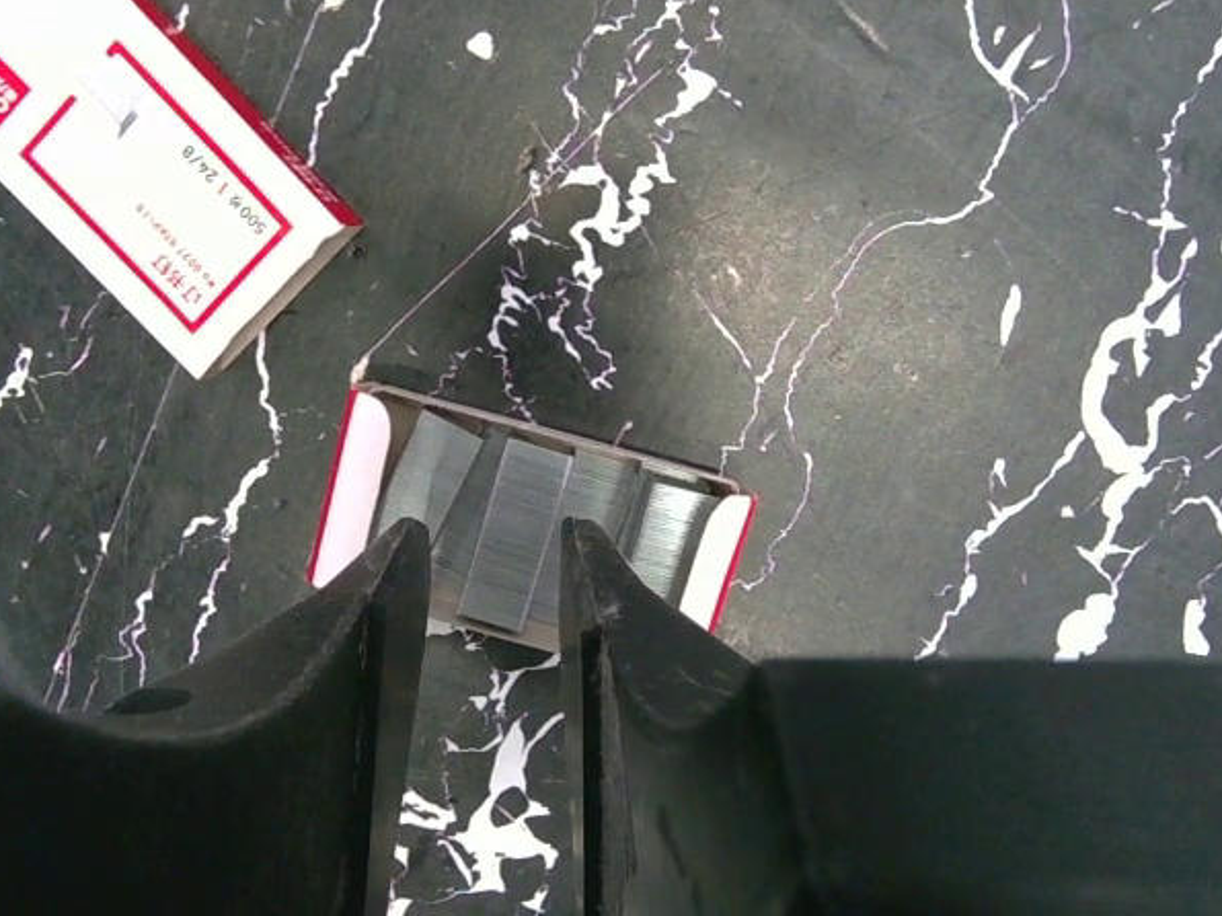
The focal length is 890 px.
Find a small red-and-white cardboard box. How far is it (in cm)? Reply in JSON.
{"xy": [70, 85], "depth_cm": 14.8}
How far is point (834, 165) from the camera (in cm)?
15.1
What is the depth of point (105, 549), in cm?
17.6
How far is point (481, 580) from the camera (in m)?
0.164
